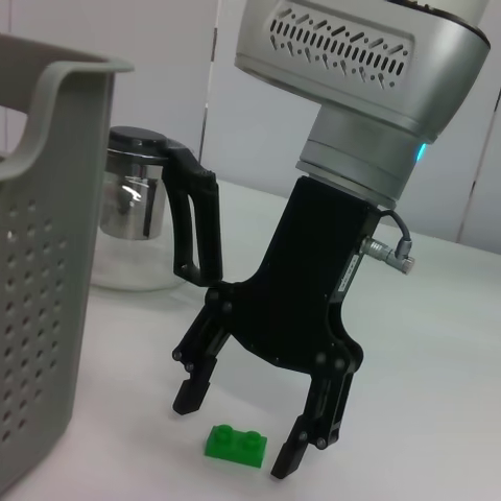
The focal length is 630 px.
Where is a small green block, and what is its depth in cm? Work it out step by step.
Location: (236, 444)
Opposite edges: (207, 438), (264, 451)
Apparent size = sqrt((264 - 207)**2 + (451 - 438)**2) = 58 px
Actual size ~ 3.2 cm
Distance from the camera = focal length * actual size / apparent size = 630 * 3.2 / 58 = 34.8 cm
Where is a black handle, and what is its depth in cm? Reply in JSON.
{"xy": [208, 224], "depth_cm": 48.6}
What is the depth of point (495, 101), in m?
0.814
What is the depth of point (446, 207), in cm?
86.8
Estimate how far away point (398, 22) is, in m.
0.253
